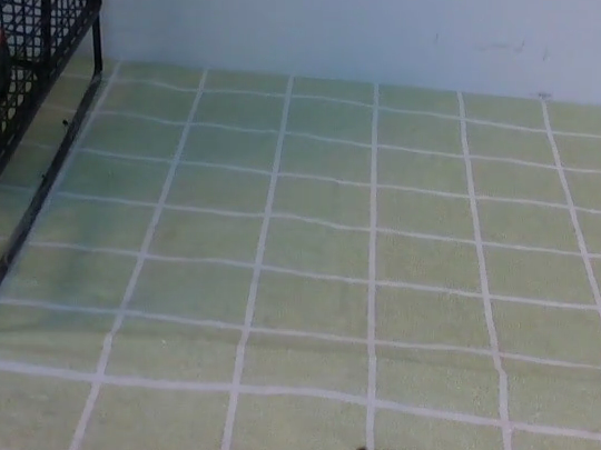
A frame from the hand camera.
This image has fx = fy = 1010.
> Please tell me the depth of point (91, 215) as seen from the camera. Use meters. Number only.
0.455
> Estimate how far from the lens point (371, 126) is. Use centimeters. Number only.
54.7
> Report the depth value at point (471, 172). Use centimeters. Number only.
51.4
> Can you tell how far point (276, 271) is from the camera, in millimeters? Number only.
431
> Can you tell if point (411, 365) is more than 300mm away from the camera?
Yep
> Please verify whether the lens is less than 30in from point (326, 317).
Yep
